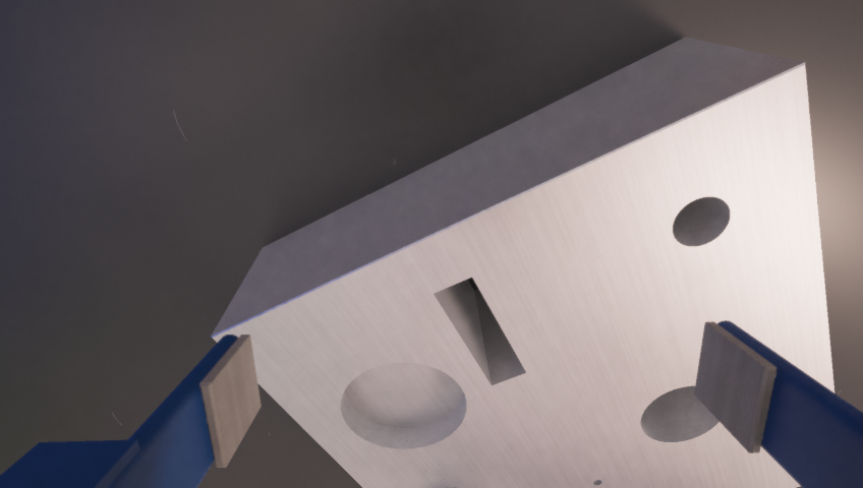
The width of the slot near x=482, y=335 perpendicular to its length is 1.5 centimetres.
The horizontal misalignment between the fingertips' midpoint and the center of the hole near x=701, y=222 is 8.0 centimetres.
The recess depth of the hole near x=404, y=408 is 1.1 centimetres.
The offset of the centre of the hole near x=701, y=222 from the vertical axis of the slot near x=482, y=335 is 8.4 centimetres.
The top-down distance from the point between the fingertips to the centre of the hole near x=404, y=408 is 7.7 centimetres.
